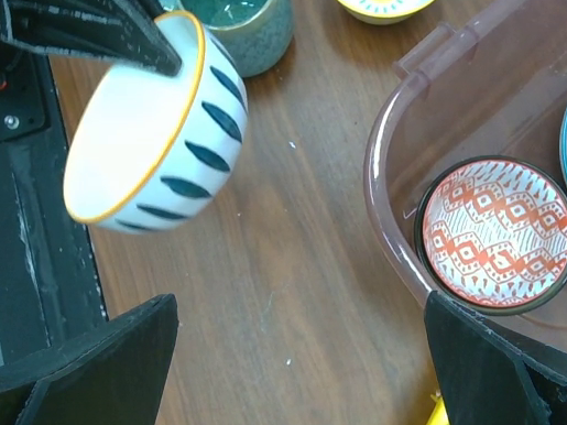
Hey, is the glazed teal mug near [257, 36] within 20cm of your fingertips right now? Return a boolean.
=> false
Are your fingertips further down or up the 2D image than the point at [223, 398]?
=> up
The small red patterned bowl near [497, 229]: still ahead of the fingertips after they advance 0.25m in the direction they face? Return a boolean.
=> false
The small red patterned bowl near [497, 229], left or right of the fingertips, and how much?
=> 0.174m right
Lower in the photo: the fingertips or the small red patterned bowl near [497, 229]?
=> the fingertips
